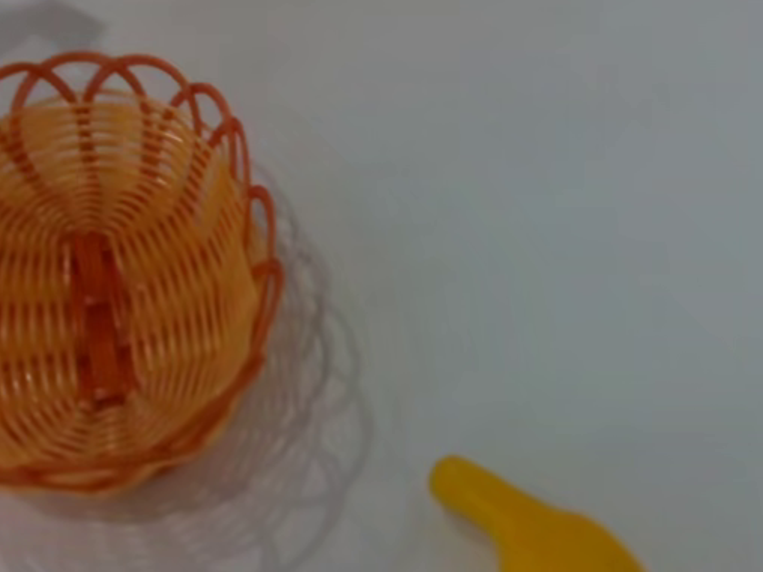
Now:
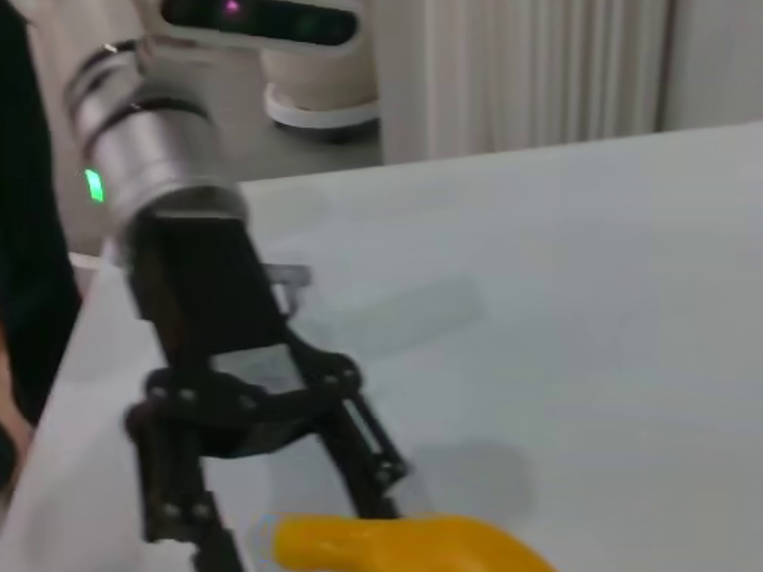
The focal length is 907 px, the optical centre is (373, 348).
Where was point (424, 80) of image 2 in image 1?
out of view
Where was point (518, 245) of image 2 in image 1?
out of view
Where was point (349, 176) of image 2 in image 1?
out of view
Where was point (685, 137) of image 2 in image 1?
out of view
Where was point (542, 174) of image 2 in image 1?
out of view
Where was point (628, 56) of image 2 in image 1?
out of view
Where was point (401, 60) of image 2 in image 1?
out of view
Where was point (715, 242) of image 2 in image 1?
out of view
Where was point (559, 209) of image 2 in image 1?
out of view
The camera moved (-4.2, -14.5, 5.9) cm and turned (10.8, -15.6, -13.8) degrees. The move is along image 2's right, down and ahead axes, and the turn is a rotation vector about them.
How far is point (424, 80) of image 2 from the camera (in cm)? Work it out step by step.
Match in image 1: out of view, so can't triangulate
Depth ≈ 178.1 cm
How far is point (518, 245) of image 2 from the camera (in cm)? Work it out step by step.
Match in image 1: out of view, so can't triangulate
Depth ≈ 57.1 cm
